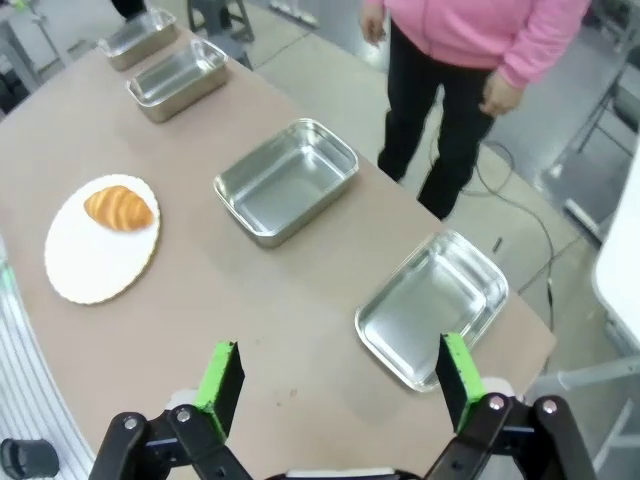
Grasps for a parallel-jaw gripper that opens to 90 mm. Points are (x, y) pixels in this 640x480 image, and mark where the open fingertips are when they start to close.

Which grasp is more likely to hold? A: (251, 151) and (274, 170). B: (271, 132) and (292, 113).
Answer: A

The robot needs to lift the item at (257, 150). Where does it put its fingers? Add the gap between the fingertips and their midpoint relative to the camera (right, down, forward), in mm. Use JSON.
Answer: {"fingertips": [[230, 240], [256, 213]], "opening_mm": 54, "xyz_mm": [-106, -29, 488]}

